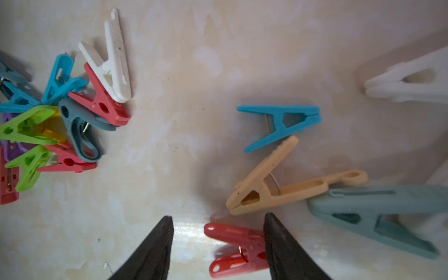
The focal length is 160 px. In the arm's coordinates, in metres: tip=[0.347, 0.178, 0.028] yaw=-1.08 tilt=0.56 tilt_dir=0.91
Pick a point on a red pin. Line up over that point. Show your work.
Red pin: at (254, 254)
Spot straight below the gripper: (227, 212)
Offset right in the picture ~ 0.020 m
Offset up in the picture ~ -0.021 m
Picture right, in the arm's axes = (cos(yaw), sin(yaw)) = (cos(-1.08), sin(-1.08)) = (0.471, -0.882)
Picture up, in the arm's axes = (-sin(yaw), cos(yaw)) = (0.882, 0.471)
Move = offset right * picture right + offset up * picture up = 0.020 * (0.471, -0.882) + (-0.021) * (0.882, 0.471) = (-0.009, -0.028) m
New position = tip + move = (0.347, 0.178) + (-0.009, -0.028) = (0.338, 0.150) m
Distance to move = sqrt((-0.009)**2 + (-0.028)**2) = 0.029 m
Lined up already (within 0.02 m)? 0.029 >= 0.02, so no
